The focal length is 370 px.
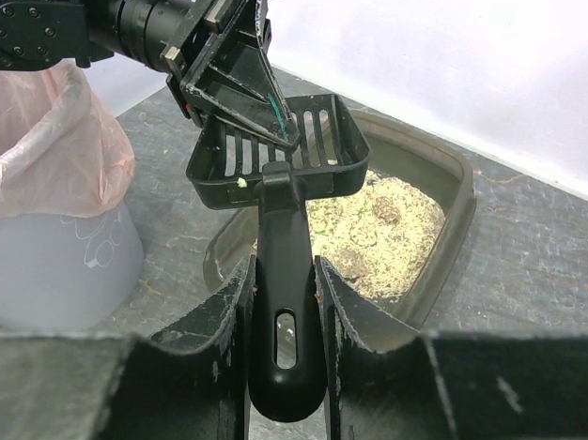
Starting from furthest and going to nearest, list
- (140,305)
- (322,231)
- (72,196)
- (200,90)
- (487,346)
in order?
(322,231), (140,305), (72,196), (200,90), (487,346)

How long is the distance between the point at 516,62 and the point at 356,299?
617 millimetres

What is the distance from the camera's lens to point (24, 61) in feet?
0.80

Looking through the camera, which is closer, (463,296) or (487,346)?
(487,346)

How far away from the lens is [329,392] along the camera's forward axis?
99 millimetres

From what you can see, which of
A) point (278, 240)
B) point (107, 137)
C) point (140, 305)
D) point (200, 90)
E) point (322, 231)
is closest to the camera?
point (278, 240)

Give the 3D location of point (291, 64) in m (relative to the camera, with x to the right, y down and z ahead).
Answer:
(-0.005, -0.342, 0.804)

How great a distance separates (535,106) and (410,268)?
0.34m

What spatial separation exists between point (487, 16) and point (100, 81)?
2.274 feet

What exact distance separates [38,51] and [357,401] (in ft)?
0.96

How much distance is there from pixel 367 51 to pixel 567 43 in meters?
0.31

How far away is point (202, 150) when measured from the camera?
0.23m

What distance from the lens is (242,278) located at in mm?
121

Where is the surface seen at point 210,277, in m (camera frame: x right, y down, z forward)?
(-0.096, 0.066, 0.424)

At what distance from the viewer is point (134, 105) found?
0.73m

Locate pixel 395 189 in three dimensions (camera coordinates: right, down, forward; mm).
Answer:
(161, -48, 582)

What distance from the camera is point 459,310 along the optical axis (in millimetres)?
477

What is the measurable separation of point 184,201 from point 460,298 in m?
0.43

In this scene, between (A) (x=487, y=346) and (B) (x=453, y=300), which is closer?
(A) (x=487, y=346)

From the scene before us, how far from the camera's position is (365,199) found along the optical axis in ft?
1.88

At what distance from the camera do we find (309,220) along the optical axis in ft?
1.78

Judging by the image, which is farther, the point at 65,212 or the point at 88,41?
the point at 65,212

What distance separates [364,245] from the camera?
525mm
